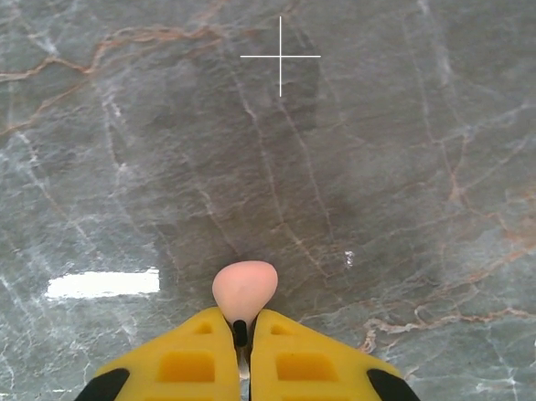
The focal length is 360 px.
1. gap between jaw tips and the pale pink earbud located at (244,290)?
1.2 centimeters away.
